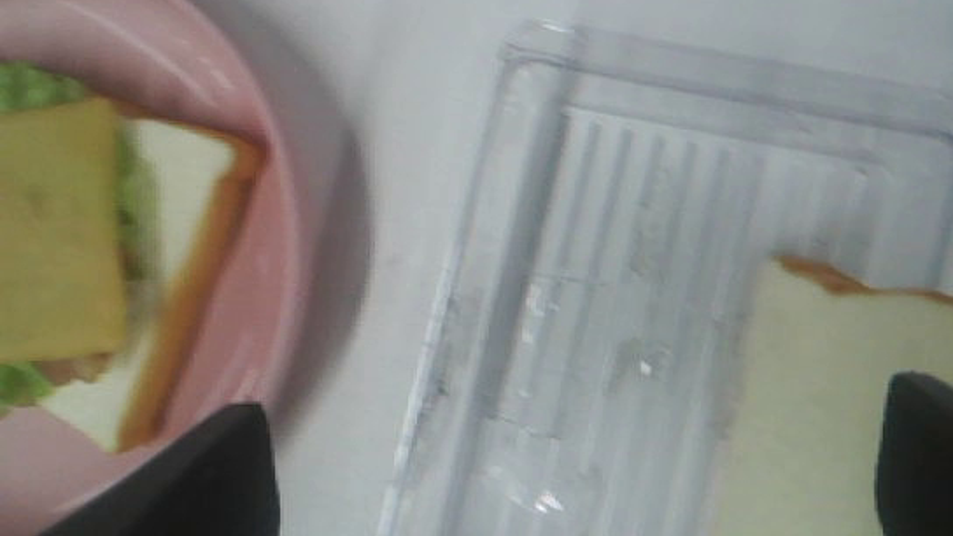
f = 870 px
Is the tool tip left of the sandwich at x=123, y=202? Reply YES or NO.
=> NO
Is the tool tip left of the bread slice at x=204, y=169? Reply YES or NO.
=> NO
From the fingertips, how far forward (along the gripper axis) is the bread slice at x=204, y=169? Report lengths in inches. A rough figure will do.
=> It's 7in.
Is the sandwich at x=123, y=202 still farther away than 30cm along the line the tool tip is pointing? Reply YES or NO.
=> NO
